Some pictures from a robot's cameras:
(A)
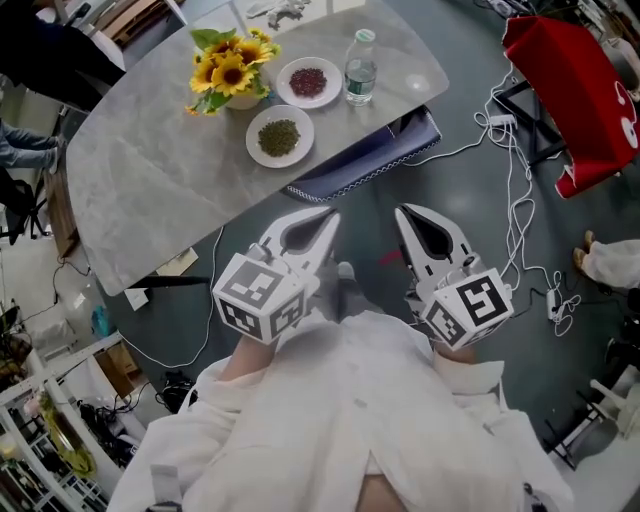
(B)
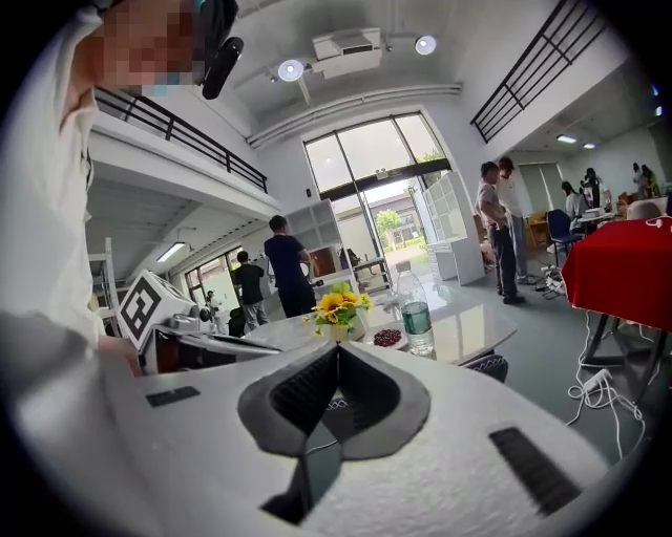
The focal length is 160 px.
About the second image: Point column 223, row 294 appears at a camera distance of 4.1 m.
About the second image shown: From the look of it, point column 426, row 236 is 3.6 m from the camera.
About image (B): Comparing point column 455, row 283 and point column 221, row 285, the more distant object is point column 221, row 285.
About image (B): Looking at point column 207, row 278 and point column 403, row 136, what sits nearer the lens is point column 403, row 136.
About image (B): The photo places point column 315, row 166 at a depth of 3.7 m.
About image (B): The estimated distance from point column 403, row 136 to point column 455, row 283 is 3.8 m.
